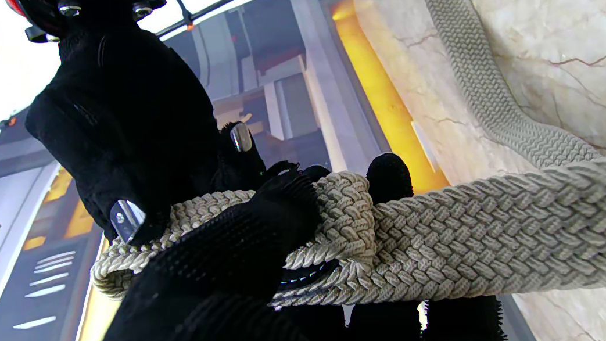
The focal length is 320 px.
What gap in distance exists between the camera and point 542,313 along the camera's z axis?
32.6cm

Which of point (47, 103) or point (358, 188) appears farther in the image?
point (47, 103)

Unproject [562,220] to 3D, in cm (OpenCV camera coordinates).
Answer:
(7.5, 1.4, 8.8)

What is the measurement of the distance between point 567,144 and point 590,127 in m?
0.020

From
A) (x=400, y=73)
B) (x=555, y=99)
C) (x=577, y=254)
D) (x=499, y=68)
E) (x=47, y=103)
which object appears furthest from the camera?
(x=400, y=73)

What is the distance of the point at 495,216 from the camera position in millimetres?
94

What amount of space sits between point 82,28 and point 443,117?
0.416 metres

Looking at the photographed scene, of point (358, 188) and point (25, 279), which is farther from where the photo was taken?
point (25, 279)

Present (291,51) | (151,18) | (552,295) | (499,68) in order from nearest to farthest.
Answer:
(499,68) < (552,295) < (291,51) < (151,18)

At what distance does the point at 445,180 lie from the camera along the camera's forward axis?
0.523m

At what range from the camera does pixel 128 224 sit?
0.363 ft

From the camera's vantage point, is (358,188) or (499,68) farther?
(499,68)

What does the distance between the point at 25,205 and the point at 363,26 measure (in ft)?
2.939

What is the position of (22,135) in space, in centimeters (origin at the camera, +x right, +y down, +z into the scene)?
(-82.1, -10.1, 94.9)

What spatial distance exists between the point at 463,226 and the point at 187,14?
42.28 inches

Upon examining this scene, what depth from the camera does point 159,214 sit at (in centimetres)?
11.3

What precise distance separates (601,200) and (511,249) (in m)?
0.027

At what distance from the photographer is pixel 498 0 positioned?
0.782 feet

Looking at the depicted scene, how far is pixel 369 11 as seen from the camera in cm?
68.1

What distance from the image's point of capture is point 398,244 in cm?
10.0

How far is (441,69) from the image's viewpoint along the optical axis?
391 mm

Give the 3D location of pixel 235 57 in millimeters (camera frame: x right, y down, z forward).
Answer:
(-185, -308, 896)

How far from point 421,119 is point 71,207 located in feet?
2.430
